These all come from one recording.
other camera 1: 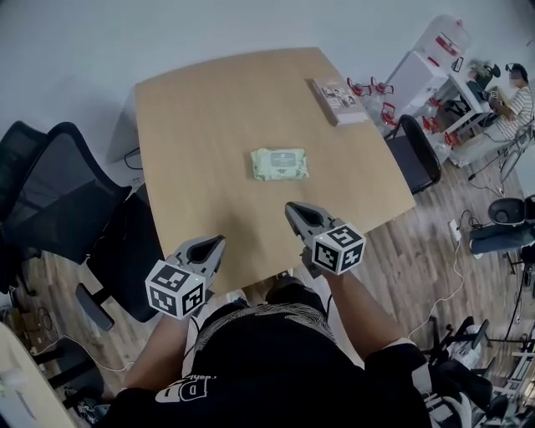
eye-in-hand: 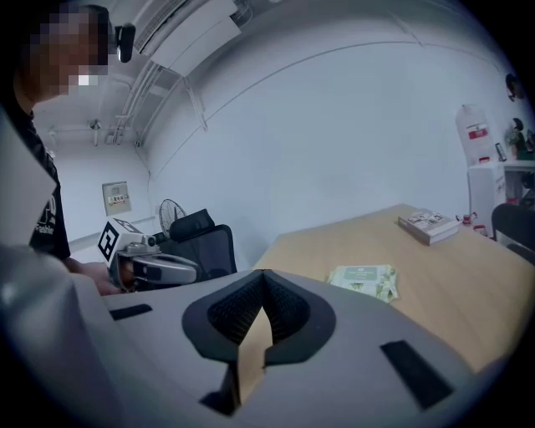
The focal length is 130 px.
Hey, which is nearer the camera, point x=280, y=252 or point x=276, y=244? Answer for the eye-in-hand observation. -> point x=280, y=252
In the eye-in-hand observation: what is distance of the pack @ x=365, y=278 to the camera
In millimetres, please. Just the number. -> 236
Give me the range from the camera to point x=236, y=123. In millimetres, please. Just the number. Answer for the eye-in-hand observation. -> 1033
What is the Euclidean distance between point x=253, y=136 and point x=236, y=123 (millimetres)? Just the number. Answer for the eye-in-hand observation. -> 234
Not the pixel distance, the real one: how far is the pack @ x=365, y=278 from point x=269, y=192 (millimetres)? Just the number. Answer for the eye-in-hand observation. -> 891
